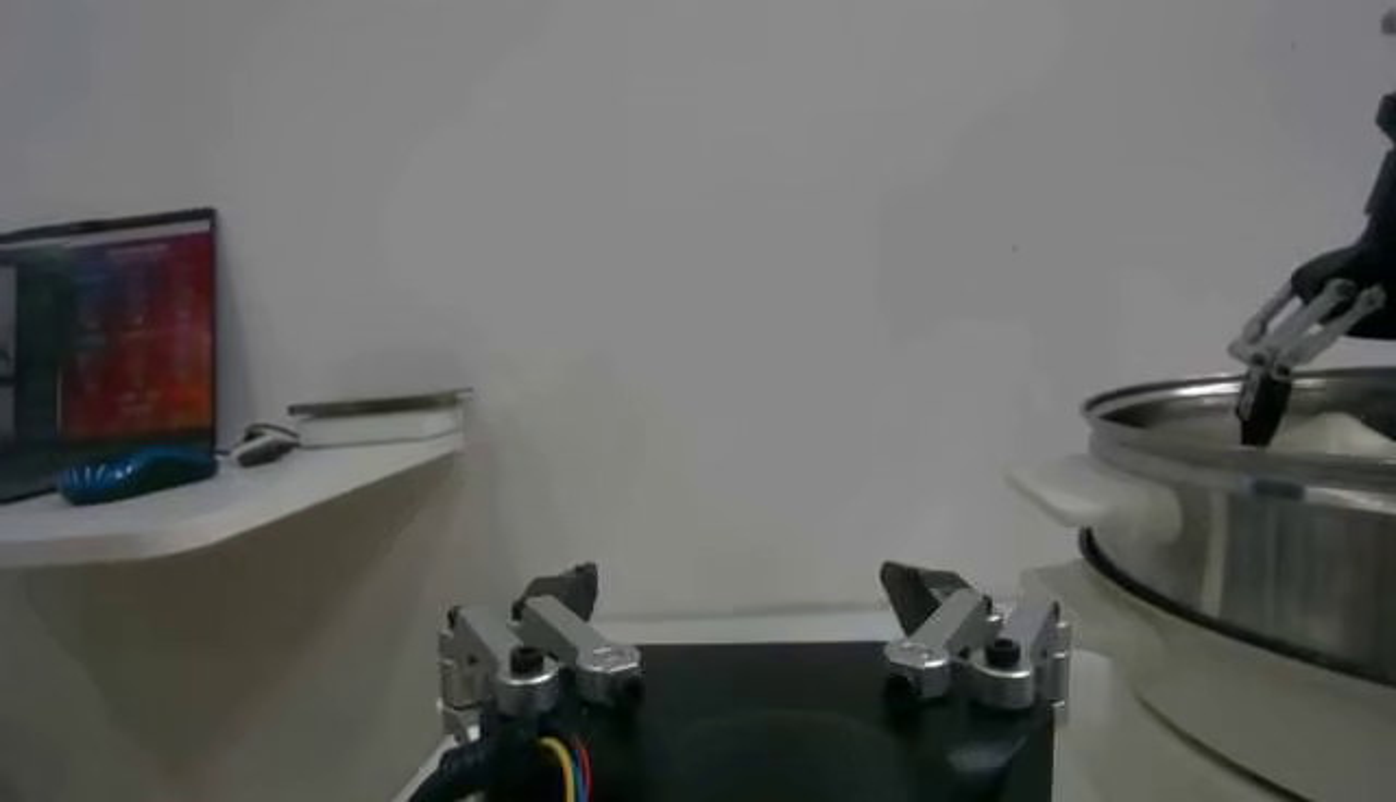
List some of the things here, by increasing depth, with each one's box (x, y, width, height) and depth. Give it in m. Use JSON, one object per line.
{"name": "silver steamer pot", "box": [1010, 368, 386, 318], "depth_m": 0.241}
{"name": "blue computer mouse", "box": [59, 447, 159, 59], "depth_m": 0.490}
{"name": "white book", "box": [297, 405, 165, 44], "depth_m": 0.664}
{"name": "laptop", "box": [0, 209, 218, 294], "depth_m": 0.727}

